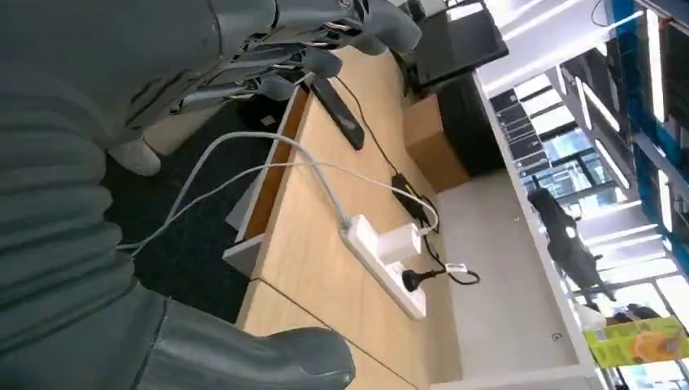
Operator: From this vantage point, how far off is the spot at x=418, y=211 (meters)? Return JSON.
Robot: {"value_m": 0.803}
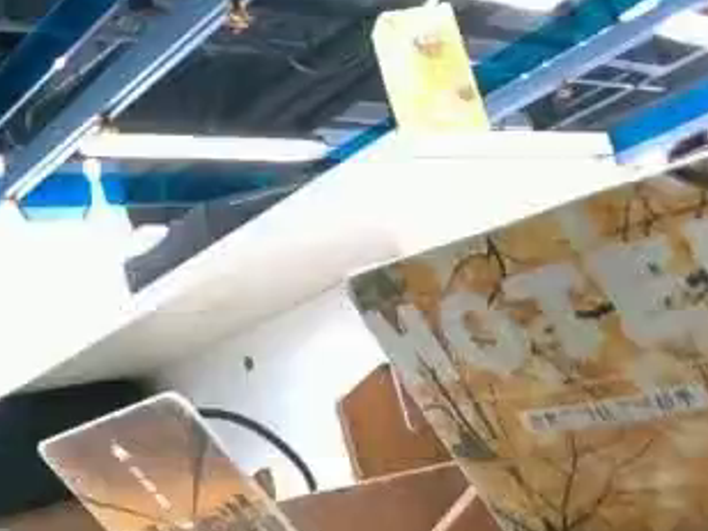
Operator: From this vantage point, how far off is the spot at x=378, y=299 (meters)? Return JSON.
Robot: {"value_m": 0.118}
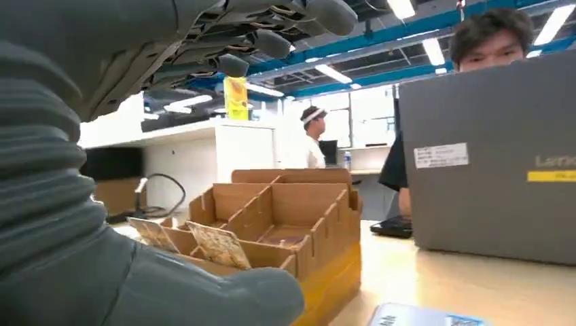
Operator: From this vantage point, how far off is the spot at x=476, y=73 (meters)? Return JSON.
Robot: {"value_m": 0.335}
